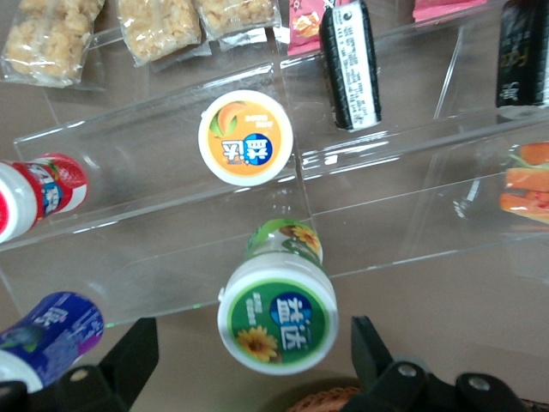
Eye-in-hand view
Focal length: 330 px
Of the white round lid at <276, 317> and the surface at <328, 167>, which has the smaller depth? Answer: the white round lid at <276, 317>
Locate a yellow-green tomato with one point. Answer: not visible
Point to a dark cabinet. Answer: no dark cabinet visible
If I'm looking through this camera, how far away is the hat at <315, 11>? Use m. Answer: not visible
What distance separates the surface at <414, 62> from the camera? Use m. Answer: 0.328m
